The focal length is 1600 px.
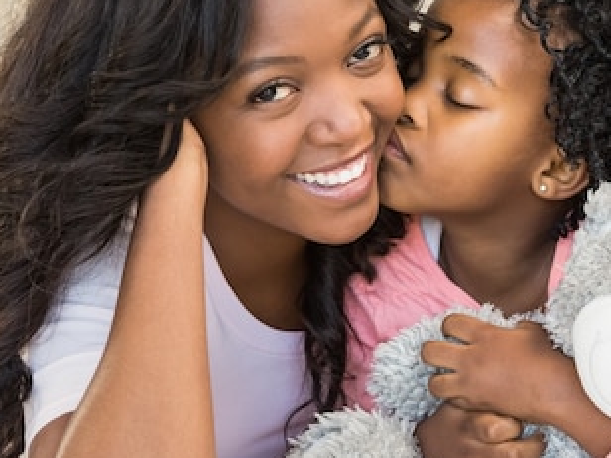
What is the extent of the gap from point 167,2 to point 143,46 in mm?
38

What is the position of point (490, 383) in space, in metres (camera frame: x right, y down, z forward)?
(0.14, 0.12, 1.21)

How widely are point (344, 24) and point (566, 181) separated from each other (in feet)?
0.89

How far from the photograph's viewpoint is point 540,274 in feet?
4.69

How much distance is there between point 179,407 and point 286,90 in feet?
0.87

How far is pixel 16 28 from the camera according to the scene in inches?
55.0

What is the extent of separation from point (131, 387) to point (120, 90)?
0.76 feet

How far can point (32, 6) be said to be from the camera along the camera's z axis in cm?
134

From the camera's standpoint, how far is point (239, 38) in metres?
1.22

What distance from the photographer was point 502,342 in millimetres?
1233

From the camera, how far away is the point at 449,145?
135cm

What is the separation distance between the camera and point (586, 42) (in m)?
1.34

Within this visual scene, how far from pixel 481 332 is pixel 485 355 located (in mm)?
24

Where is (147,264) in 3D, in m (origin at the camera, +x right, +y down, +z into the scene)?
(-0.12, 0.03, 1.21)

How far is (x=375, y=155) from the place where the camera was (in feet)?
4.32

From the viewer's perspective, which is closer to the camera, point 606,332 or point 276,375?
point 606,332

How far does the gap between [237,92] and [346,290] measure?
281 millimetres

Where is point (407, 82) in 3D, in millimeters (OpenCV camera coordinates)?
(89, -129, 1397)

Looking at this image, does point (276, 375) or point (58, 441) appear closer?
point (58, 441)

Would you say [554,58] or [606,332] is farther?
[554,58]

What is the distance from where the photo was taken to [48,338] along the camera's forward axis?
130cm
